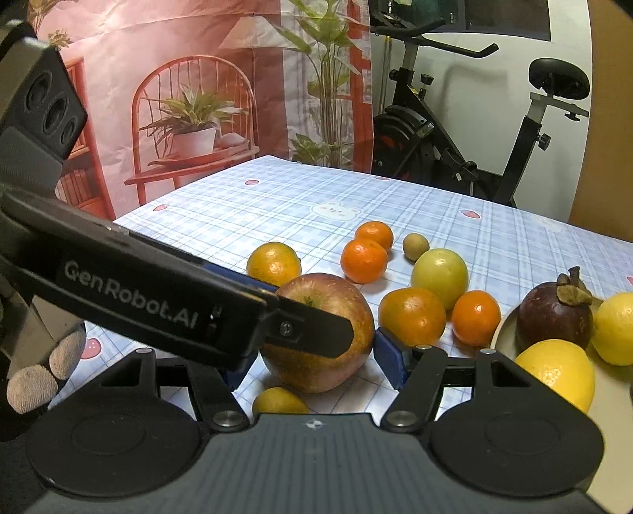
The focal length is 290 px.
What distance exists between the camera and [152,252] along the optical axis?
2.56 inches

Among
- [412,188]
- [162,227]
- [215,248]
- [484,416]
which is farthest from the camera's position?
[412,188]

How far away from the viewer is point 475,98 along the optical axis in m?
1.013

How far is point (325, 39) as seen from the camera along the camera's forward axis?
2.787 ft

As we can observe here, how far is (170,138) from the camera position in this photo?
0.776 meters

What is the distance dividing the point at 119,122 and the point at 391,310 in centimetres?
89.6

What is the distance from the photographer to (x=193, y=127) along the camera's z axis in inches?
31.41

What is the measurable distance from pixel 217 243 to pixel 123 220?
21.2cm

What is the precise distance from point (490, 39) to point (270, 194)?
1.203 metres

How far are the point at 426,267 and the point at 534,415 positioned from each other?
0.160m

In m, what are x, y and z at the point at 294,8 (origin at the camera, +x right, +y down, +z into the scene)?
(-0.063, -0.861, 0.735)

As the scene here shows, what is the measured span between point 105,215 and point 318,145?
793mm

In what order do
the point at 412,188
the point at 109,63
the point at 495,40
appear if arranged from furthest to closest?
the point at 495,40
the point at 109,63
the point at 412,188

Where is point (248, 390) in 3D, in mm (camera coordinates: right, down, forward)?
(-38, 77, 161)

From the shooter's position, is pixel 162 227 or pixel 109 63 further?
pixel 109 63

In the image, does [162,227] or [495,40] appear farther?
[495,40]

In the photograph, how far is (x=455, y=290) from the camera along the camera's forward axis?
191 mm

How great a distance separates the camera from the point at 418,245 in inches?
10.15

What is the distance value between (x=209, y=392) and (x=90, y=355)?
0.189 m

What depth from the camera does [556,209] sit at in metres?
0.871

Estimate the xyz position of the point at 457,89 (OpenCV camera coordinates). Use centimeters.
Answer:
(65.9, -78.1, 107.0)

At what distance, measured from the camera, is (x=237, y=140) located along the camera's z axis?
89.7 centimetres
